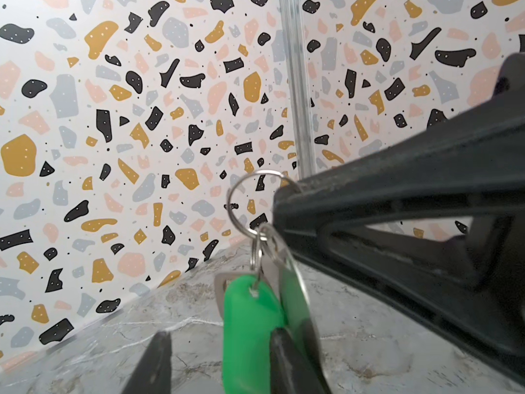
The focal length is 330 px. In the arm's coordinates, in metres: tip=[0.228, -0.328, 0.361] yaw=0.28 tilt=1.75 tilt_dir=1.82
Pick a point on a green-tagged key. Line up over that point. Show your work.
Green-tagged key: pixel (247, 338)
Spot straight below the gripper: (217, 366)
Gap right in the picture ≈ 0.010 m
Gap up in the picture ≈ 0.001 m
Picture right, in the arm's axes = (cos(yaw), sin(yaw)) = (cos(0.28), sin(0.28)) = (0.961, 0.276)
Picture up, in the arm's axes = (-sin(yaw), cos(yaw)) = (-0.276, 0.961)
Move = gap right × picture right + gap up × picture up = 0.010 × (0.961, 0.276) + 0.001 × (-0.276, 0.961) = (0.009, 0.004) m
Goal = tip + move = (0.228, -0.328) + (0.009, 0.004) = (0.237, -0.324) m
Length of the move = √(0.009² + 0.004²) = 0.010 m
Lined up before the move (within 0.02 m)? 0.010 < 0.02, so yes
